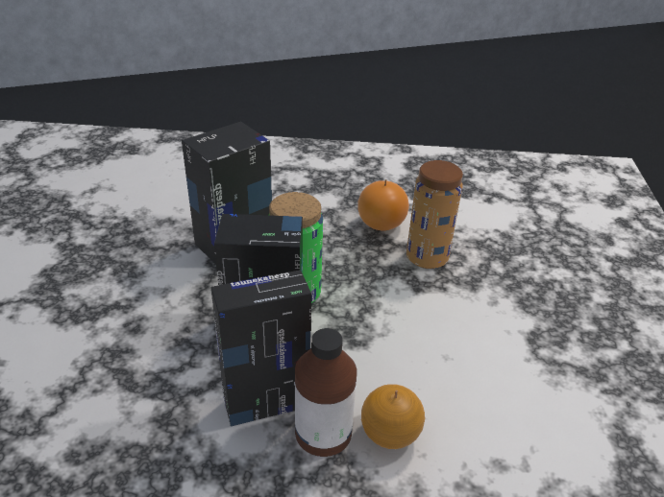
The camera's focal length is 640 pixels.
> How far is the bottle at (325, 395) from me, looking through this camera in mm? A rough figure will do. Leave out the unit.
615
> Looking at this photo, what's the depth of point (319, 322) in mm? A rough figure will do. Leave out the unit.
838
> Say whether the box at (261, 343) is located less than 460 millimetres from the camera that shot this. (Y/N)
N
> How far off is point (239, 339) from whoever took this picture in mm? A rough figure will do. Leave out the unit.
626
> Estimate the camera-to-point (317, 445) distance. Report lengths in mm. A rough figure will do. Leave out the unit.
666
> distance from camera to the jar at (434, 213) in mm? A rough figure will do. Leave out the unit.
868
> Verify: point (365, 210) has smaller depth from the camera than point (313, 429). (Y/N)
N
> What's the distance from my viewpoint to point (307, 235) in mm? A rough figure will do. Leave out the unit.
785
